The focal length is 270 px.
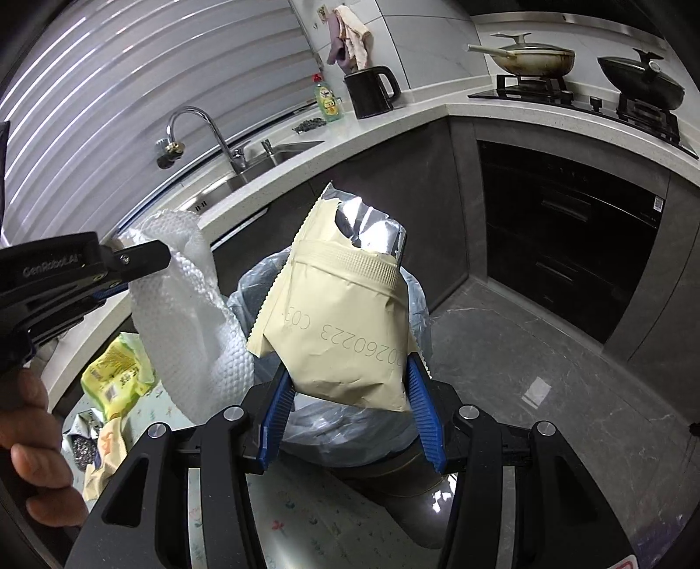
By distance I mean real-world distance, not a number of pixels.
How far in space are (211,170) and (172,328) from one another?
1004 millimetres

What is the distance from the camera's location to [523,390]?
0.765 meters

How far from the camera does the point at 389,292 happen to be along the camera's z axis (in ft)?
0.319

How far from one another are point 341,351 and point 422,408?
36mm

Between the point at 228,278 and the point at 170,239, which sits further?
the point at 228,278

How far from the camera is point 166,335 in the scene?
0.129m

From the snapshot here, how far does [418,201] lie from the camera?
2.549 ft

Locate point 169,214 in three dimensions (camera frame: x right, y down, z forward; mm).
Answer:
(-126, -55, 152)

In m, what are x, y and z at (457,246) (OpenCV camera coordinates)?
(0.413, -0.190, 0.996)

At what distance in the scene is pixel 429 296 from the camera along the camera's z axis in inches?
41.01

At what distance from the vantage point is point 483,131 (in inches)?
24.37

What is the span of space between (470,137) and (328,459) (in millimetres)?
872

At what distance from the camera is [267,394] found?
0.088 m

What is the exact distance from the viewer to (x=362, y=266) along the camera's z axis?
9.7 centimetres

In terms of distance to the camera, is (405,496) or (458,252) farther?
(458,252)

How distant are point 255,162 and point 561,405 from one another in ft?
4.579

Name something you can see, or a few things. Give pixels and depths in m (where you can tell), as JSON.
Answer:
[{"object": "bin", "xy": [415, 315]}, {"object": "matt cream pouch", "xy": [345, 315], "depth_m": 0.097}]
